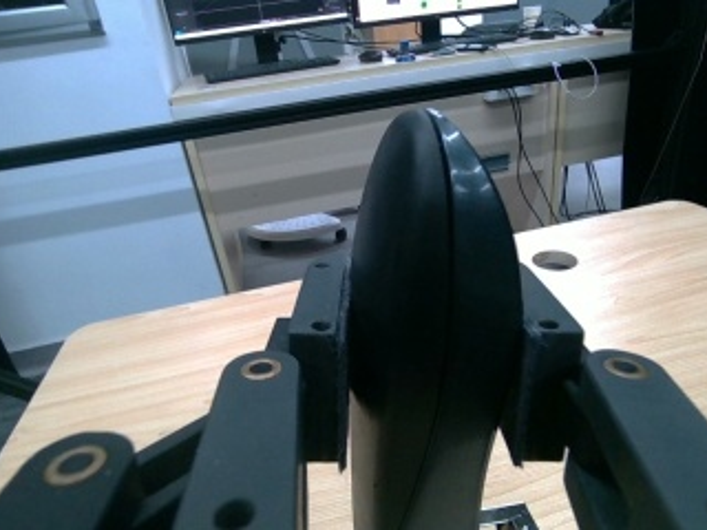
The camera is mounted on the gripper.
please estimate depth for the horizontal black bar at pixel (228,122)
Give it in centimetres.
Maybe 108.6 cm.
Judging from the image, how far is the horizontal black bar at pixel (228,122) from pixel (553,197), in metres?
1.178 m
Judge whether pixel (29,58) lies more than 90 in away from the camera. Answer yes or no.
No.
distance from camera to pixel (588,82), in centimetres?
Around 124.1 cm.
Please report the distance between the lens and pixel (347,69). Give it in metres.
It's 1.456 m away.
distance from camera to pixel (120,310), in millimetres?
I'd say 1498 mm.
